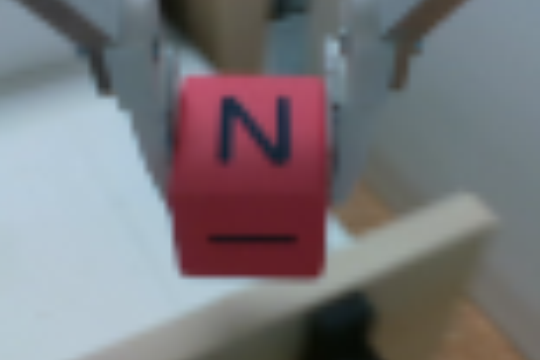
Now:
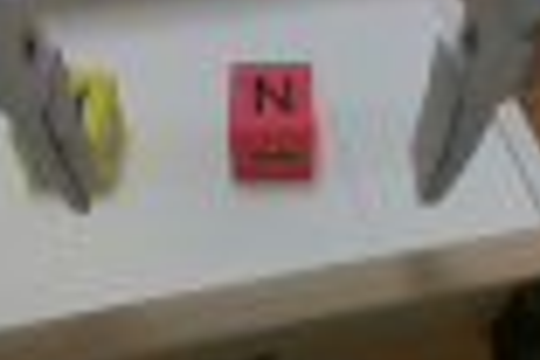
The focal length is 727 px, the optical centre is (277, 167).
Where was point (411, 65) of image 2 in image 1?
hidden
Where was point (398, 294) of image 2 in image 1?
[202, 346]
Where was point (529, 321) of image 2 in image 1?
[327, 342]
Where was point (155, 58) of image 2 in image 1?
out of view
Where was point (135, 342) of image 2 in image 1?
out of view
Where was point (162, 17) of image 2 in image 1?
out of view
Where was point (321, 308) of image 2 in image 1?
out of view
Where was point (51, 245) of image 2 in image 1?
out of view
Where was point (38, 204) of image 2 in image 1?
out of view
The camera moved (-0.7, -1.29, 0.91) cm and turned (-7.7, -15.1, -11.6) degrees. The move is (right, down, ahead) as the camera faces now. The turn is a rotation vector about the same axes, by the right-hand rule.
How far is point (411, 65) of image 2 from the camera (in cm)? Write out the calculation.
Same point in image 1: hidden, so can't triangulate
Depth by eye ≈ 35.1 cm
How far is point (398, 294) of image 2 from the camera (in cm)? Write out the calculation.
Same point in image 1: (202, 346)
Lens distortion: small
Without the rotation = (202, 346) rotated by (7.7, 15.1, 11.6) degrees = (369, 247)
Shift in y = 247 - 294 = -47 px
Pixels from centre = 247 - 167 = 80 px
Depth = (focal length * move down - pixels from centre * move ahead) / shift = (727 * (-1.29) - 80 * 0.91) / (-47) = (-937.83 - 72.8) / (-47) = -1010.63 / (-47) = 21.5 cm
